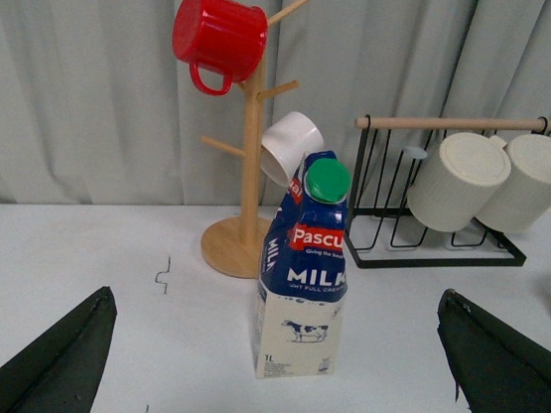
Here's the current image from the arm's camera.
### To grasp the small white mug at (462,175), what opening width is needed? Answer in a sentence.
Edge to edge, the small white mug at (462,175) spans 7.6 cm.

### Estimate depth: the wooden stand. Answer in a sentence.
The wooden stand sits 53.0 cm from the camera.

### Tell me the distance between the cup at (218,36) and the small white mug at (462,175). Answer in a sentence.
Measured in 3D, the distance from the cup at (218,36) to the small white mug at (462,175) is 28.7 cm.

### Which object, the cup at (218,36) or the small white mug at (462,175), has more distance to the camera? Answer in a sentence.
Comparing the small white mug at (462,175) and the cup at (218,36), the more distant object is the small white mug.

